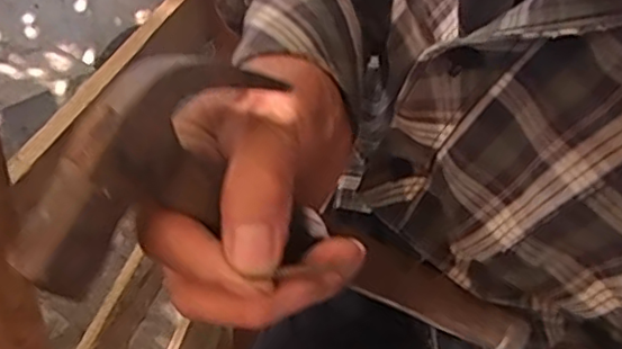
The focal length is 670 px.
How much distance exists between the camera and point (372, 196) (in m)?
0.355

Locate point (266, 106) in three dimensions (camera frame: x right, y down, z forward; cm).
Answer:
(-1.8, -2.7, 26.6)

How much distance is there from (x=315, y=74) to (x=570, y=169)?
0.111 meters

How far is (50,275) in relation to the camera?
0.688ft

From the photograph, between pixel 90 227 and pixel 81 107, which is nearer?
pixel 90 227

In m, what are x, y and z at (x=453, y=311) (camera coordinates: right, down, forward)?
(0.079, 0.076, 0.374)

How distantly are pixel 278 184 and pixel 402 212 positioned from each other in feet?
0.425

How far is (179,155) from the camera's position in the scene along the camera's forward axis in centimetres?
23.2

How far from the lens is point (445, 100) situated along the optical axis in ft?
0.885

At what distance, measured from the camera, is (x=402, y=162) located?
0.340 metres

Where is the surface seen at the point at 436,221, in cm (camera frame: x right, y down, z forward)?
(6.5, 2.4, 34.8)

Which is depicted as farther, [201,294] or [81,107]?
[81,107]

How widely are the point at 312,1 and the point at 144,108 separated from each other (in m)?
0.124

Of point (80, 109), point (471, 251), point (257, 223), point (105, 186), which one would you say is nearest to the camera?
point (105, 186)

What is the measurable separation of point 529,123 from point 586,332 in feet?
0.374

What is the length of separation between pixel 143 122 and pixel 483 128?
13.3 centimetres

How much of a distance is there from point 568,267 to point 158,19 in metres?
0.429

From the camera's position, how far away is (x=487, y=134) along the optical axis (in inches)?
10.49

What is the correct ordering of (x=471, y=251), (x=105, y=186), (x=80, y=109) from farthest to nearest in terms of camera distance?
(x=80, y=109) → (x=471, y=251) → (x=105, y=186)

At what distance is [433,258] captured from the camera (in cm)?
36.3

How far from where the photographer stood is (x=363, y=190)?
355 mm

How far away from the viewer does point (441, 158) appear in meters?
0.288
